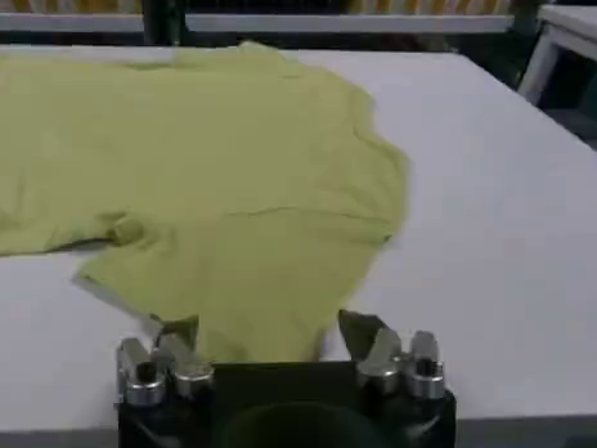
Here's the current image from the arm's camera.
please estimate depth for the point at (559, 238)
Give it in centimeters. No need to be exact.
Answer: Roughly 33 cm.
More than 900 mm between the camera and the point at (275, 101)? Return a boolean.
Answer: False
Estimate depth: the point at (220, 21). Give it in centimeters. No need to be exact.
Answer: Its depth is about 107 cm.
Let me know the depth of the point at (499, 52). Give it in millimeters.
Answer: Estimated at 1283 mm.
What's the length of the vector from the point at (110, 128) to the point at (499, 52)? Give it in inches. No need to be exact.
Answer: approx 48 in
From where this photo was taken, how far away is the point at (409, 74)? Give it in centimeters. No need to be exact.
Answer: Estimated at 61 cm.
